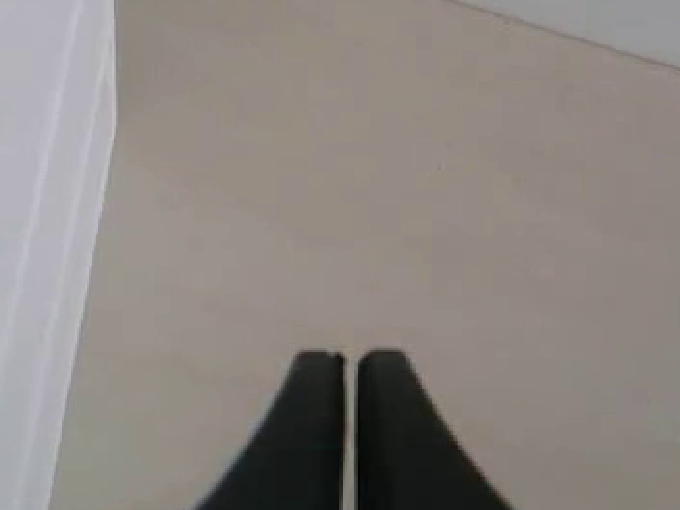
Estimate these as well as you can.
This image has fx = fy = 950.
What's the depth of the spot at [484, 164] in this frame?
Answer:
46.8 centimetres or so.
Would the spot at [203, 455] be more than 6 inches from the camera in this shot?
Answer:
yes
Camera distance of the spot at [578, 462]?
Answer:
It's about 40.3 centimetres away.
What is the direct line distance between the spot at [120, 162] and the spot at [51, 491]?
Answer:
Close to 14.6 centimetres.
